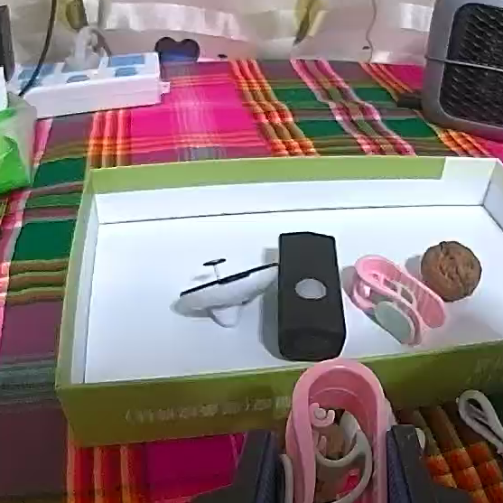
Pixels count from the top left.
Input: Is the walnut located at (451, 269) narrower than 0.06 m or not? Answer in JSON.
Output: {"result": true}
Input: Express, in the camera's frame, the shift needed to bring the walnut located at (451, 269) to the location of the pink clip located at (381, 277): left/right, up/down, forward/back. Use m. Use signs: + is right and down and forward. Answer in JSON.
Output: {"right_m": -0.035, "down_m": 0.004, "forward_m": -0.008}
